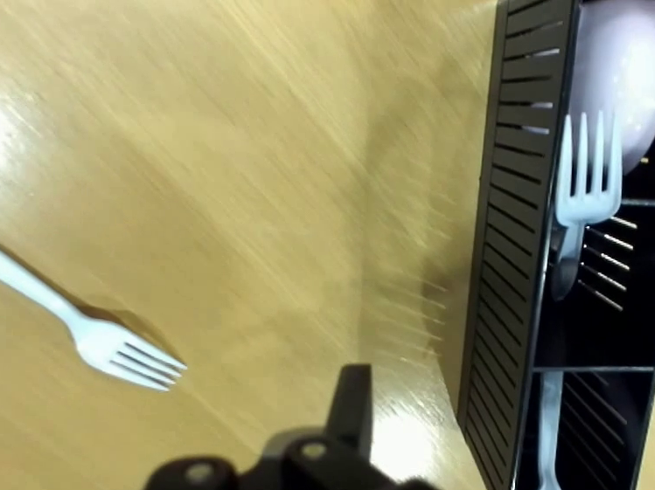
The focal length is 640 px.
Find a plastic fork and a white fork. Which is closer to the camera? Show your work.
Plastic fork: at (586, 206), depth ~ 26.4 cm
White fork: at (112, 348), depth ~ 32.2 cm
Comparison: 26.4 < 32.2
Closer to the camera: plastic fork
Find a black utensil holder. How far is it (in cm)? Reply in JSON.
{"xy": [589, 334], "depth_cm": 30.1}
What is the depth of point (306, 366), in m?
0.359
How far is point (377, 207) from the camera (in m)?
0.336
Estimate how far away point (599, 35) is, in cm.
25.7
